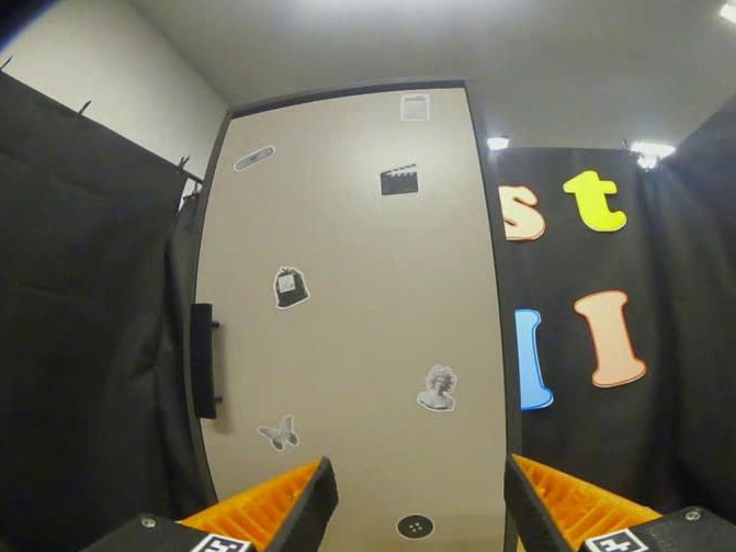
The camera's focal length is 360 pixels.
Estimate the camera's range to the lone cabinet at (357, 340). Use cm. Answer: 35.1cm
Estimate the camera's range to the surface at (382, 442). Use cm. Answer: 32.4cm
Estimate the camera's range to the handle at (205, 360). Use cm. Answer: 36.1cm
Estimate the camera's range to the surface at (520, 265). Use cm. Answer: 100.9cm
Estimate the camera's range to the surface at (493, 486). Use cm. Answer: 29.2cm
